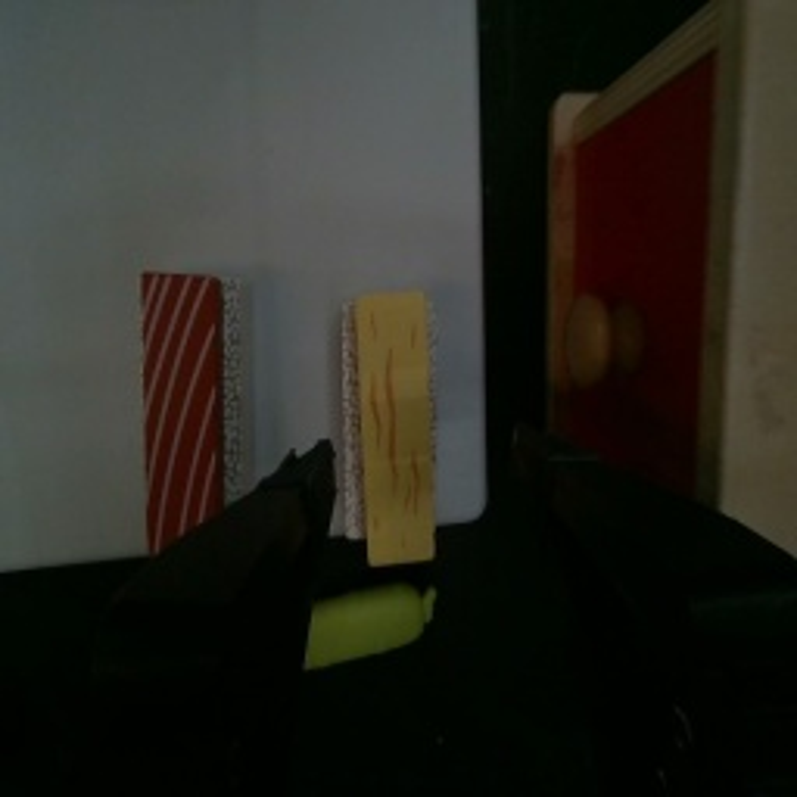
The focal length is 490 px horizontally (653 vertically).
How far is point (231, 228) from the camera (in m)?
0.201
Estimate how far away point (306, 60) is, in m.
0.198
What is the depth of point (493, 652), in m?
0.233
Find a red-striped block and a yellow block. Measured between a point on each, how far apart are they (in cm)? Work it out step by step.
Red-striped block: pixel (182, 312), depth ≈ 17.2 cm
Yellow block: pixel (393, 365), depth ≈ 18.2 cm
Offset in the image plane ≈ 7.6 cm
Depth offset = 18.2 - 17.2 = 1.0 cm
Straight-line distance = √(offset in the image plane² + depth offset²) = √(7.6² + 1.0²) = 7.7 cm
